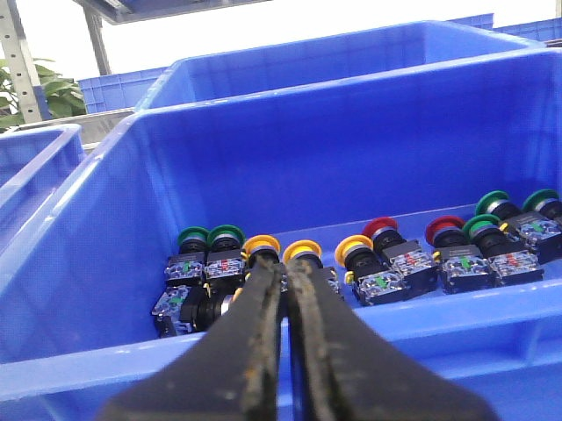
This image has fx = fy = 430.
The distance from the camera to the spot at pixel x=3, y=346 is 18.4 cm.
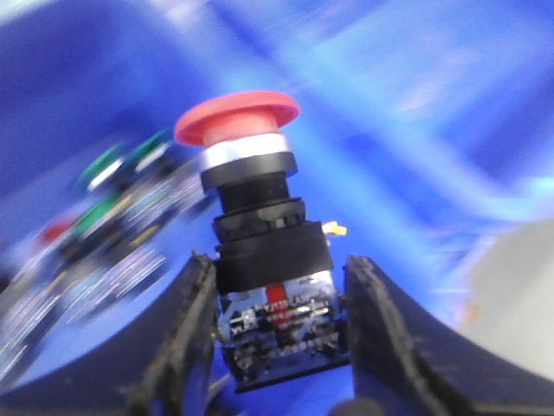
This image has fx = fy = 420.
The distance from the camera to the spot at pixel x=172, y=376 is 7.4 cm.
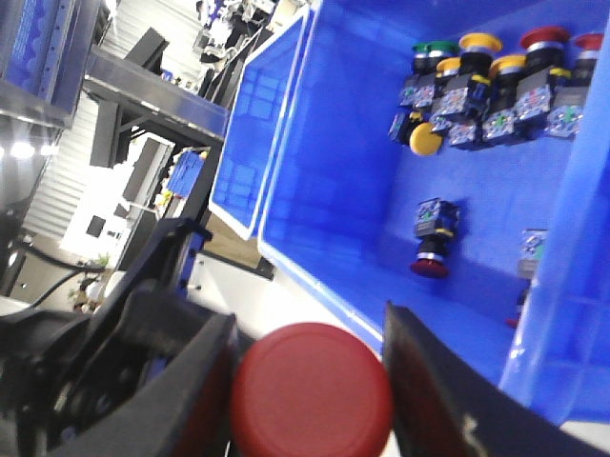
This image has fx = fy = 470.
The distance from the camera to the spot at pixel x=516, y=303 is 39.2 cm.
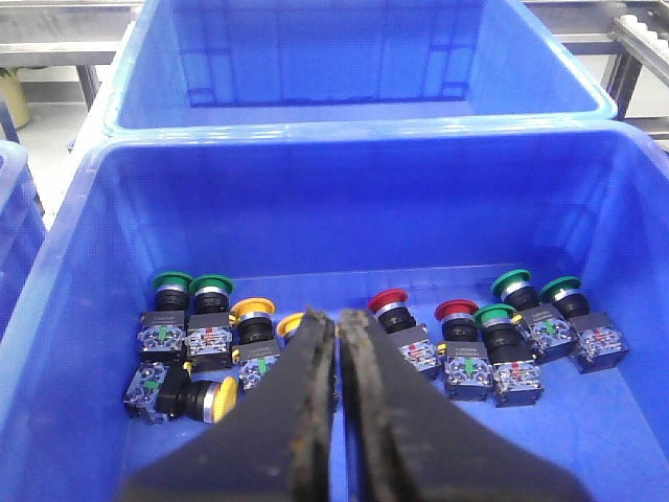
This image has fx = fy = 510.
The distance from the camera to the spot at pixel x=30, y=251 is 37.0 cm.
